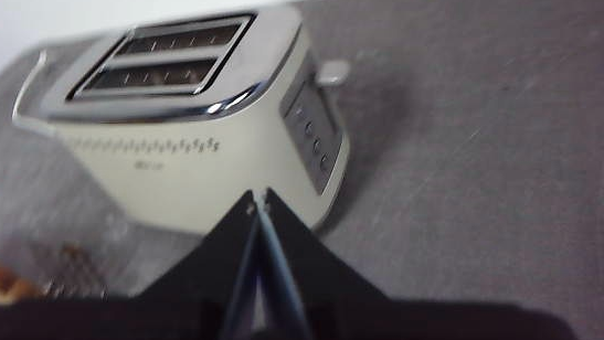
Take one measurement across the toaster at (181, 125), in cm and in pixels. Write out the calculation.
Actual span ≈ 20.6 cm
Edge pixels: (176, 21), (187, 230)
Span in the image = sqrt((187 - 176)^2 + (230 - 21)^2) = 209 px
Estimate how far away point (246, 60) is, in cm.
38.6
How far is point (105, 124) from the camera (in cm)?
41.0
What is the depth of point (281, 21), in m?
0.42
